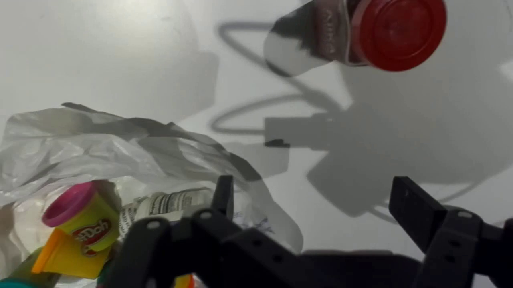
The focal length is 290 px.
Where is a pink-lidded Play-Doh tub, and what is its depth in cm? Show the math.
Pixel: (79, 213)
Endpoints: (62, 194), (104, 248)
Size in pixels = sqrt((104 - 62)^2 + (248 - 194)^2) = 68 px
Actual size ≈ 6.6 cm
Depth = focal length * actual size / size in pixels = 290 * 6.6 / 68 = 28.1 cm
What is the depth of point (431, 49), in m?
0.150
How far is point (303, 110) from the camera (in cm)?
27.6
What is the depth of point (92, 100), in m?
0.262
